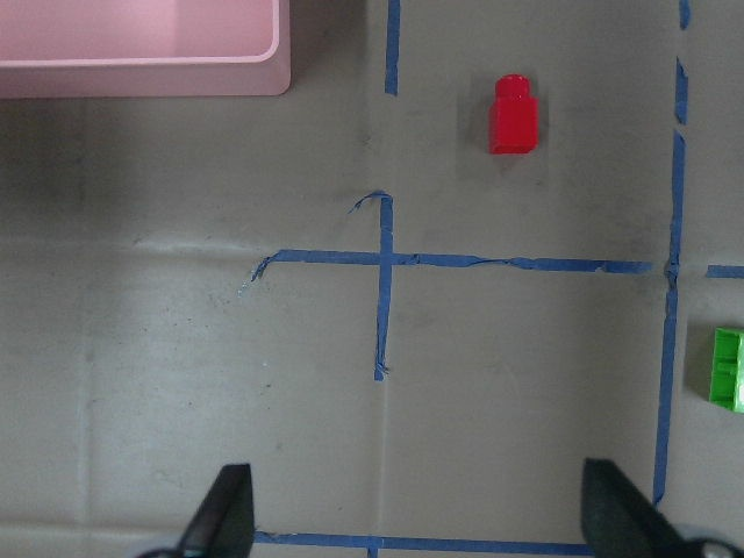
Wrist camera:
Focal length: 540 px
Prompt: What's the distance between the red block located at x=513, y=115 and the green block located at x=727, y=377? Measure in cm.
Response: The distance is about 27.7 centimeters.

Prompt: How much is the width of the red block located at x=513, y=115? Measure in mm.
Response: Close to 36 millimeters.

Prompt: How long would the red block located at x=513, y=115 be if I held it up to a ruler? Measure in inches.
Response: Roughly 2.4 inches at its longest.

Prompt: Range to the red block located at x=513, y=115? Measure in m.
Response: 0.413 meters from the camera.

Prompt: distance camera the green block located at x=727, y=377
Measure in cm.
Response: About 44.2 centimeters.

